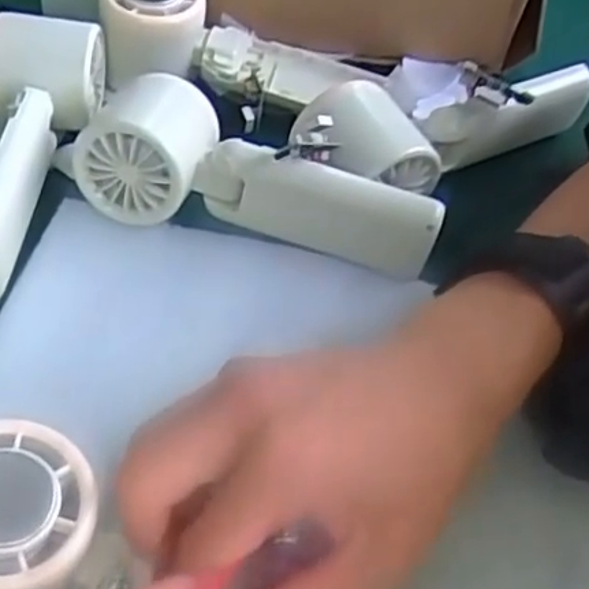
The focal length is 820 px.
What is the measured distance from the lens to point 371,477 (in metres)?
0.25

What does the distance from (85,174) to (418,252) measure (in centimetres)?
15.5

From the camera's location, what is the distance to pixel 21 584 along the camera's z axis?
23.3 centimetres

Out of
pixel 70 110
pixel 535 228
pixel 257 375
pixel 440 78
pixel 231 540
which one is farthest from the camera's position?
pixel 440 78

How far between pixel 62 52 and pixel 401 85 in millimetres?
190

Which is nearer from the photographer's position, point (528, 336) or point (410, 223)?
point (528, 336)

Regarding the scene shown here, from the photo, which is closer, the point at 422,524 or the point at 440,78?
the point at 422,524

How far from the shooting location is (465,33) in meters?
0.48

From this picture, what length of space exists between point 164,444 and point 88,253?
15.2 cm

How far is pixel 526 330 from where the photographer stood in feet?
0.97

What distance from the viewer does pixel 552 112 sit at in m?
0.45

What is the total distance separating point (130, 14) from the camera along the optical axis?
1.353ft

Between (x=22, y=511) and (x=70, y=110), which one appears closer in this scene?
(x=22, y=511)

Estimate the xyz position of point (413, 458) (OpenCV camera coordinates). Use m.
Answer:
(0.036, 0.051, 0.261)

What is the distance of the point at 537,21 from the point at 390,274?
207 millimetres

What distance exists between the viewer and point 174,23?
419 mm

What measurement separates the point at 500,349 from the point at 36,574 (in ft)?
0.55

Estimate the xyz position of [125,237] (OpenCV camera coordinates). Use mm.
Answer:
(-80, -27, 382)

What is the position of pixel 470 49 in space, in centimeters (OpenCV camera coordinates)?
(10.3, -14.4, 49.1)

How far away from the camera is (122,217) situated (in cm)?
38.1

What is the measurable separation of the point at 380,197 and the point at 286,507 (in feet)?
0.56

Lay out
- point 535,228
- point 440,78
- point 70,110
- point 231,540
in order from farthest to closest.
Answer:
point 440,78, point 70,110, point 535,228, point 231,540

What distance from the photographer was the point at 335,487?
0.24 m
